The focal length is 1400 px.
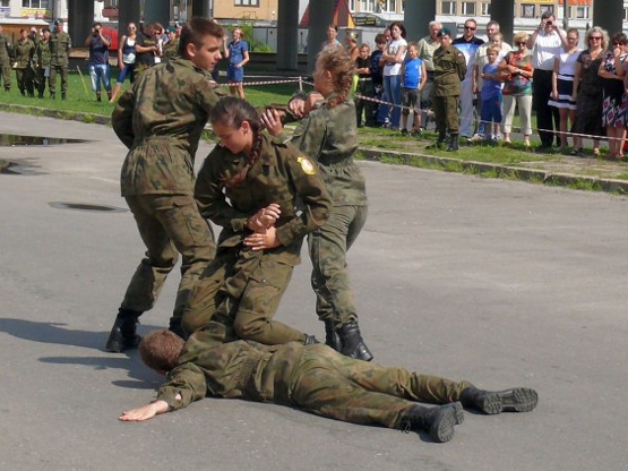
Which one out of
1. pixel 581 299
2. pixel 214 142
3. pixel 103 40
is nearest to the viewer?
pixel 581 299

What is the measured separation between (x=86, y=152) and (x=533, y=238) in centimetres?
990

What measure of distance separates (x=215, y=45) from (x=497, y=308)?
3.07 meters

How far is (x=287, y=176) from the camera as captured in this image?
7.06 metres

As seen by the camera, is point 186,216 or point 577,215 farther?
point 577,215

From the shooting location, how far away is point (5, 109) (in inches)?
1233

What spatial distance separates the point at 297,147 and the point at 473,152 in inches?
511

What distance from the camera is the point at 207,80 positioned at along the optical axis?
7.77m

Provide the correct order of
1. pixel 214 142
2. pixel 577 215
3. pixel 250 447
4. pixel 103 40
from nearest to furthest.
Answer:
pixel 250 447 → pixel 577 215 → pixel 214 142 → pixel 103 40

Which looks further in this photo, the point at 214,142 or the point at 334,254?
the point at 214,142

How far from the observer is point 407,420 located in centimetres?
640

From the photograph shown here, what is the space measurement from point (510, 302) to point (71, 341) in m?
3.24

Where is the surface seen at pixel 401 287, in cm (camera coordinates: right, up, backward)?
(65, -39, -1050)

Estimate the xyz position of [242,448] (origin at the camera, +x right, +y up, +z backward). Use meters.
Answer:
(-0.32, -0.95, -6.21)

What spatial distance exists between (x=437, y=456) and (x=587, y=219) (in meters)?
9.02

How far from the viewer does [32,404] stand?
6.97 meters

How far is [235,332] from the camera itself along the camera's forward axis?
7.01 metres

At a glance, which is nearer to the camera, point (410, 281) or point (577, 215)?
point (410, 281)

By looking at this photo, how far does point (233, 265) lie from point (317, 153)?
3.53 ft

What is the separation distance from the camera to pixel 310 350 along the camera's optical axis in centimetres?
682

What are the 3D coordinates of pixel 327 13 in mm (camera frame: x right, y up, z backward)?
(578, 9459, -59622)

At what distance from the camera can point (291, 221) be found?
7.12 meters

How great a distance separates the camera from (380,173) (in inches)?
758
